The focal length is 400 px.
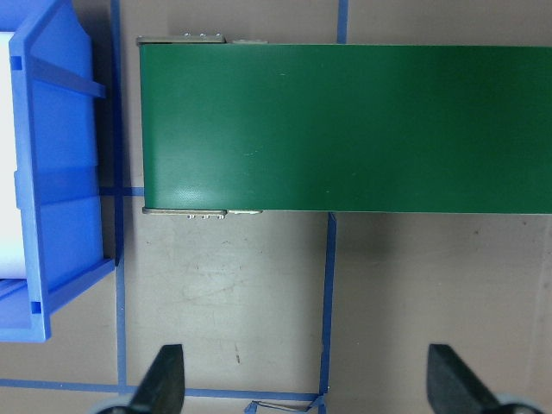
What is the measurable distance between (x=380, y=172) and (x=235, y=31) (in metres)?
0.215

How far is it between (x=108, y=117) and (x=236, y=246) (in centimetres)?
19.9

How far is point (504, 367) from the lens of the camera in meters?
0.464

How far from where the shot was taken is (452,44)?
41.9 cm

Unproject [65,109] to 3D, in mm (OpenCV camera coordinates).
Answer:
(-195, -91, 367)

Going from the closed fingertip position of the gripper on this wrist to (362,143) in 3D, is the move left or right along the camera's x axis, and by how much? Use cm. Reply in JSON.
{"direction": "right", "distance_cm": 6.5}

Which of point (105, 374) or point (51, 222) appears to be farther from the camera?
point (105, 374)

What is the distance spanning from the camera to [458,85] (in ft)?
1.178

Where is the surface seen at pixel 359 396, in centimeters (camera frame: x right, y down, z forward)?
(9.6, 22.2, 47.2)

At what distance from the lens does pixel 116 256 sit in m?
0.455

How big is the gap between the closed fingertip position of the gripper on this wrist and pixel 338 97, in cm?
26.0

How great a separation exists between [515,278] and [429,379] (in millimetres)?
373

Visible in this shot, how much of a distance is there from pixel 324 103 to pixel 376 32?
0.399 feet

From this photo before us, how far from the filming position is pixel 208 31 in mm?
422

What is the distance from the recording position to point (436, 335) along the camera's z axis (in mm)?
460

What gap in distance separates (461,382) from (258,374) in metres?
0.388

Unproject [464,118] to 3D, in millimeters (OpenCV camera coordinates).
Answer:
(169, -82, 363)

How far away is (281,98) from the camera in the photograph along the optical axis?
1.191ft

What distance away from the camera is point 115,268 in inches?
18.00

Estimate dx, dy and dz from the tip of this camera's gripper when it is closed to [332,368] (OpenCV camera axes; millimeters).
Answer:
(51, 130, 308)

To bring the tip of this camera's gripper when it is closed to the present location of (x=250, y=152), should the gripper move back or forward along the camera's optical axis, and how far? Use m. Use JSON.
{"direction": "forward", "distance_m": 0.209}

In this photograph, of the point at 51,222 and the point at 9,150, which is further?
the point at 9,150

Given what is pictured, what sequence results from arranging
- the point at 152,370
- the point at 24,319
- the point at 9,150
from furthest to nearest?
the point at 9,150 > the point at 24,319 > the point at 152,370

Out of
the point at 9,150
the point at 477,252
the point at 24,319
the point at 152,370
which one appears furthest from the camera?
the point at 477,252

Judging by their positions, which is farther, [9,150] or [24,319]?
[9,150]

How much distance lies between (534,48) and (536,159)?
99 mm

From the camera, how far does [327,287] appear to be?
1.494 ft
